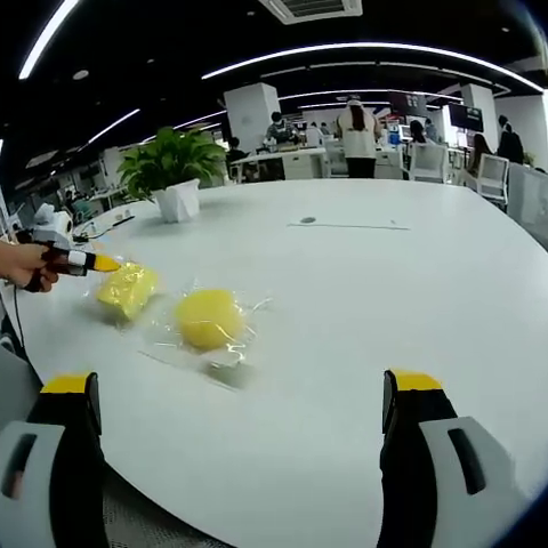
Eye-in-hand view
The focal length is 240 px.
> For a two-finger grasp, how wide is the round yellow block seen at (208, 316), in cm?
7.9 cm
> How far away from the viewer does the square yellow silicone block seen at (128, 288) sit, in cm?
35.8 cm
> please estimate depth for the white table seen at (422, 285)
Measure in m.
0.276 m
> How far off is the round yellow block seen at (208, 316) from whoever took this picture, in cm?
26.3 cm
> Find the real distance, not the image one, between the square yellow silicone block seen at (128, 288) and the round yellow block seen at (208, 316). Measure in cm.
17.5 cm
